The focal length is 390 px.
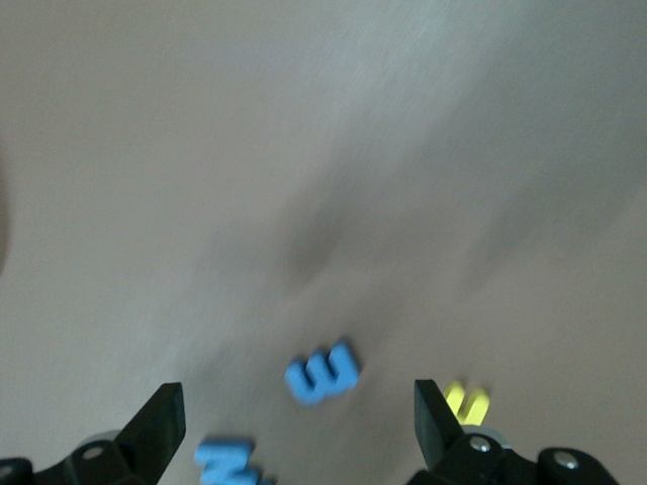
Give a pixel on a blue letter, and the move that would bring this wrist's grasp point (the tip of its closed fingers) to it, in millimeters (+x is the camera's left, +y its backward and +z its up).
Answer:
[320, 373], offset (-8, -51, -11)

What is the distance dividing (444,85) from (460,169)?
0.139ft

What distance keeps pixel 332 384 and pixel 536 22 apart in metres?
0.21

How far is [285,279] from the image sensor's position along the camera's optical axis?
0.21 meters

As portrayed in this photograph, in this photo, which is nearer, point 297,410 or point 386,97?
point 386,97

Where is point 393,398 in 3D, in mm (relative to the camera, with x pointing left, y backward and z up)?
(-39, -223, -88)

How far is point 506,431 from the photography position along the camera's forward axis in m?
0.22

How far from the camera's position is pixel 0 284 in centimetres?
22.6

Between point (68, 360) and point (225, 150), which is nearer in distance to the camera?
point (225, 150)

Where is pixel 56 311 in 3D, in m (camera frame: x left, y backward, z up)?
(0.158, -0.227, -0.040)

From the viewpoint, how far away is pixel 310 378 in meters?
0.22

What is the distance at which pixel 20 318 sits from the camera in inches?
9.00

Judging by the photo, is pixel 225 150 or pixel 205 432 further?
pixel 205 432

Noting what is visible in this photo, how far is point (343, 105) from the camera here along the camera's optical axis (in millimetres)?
199

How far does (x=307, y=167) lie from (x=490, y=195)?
96 mm

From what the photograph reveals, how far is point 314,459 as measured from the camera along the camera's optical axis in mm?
232

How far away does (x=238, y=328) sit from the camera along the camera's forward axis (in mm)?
222

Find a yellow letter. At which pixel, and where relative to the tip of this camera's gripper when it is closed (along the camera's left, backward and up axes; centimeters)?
(475, 408), offset (-9.3, -5.0, -3.1)

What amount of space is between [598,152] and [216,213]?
0.20 m
